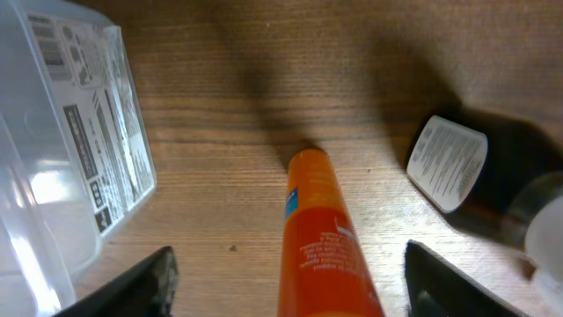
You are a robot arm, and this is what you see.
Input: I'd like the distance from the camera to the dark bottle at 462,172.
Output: I'd estimate 12.0cm.
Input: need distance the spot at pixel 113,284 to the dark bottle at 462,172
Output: Roughly 13.1cm in a straight line.
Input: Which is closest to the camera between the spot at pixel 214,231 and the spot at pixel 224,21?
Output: Closer: the spot at pixel 224,21
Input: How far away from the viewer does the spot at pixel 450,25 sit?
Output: Close to 15.0cm.
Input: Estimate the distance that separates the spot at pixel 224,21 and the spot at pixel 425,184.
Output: It's about 13.8cm.
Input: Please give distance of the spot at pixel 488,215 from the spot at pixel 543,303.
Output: 16.7cm or so.
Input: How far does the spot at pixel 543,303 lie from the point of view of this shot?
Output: Its depth is about 20.2cm.
